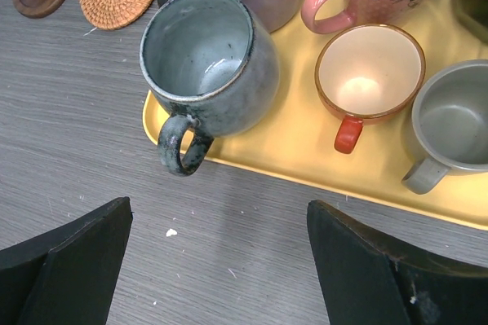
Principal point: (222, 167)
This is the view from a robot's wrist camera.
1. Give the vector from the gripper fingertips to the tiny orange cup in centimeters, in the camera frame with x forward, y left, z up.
(8.6, -11.2, 9.1)
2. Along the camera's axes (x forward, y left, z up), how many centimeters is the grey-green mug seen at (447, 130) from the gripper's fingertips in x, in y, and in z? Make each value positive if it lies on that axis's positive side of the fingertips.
(7.5, -16.1, 4.4)
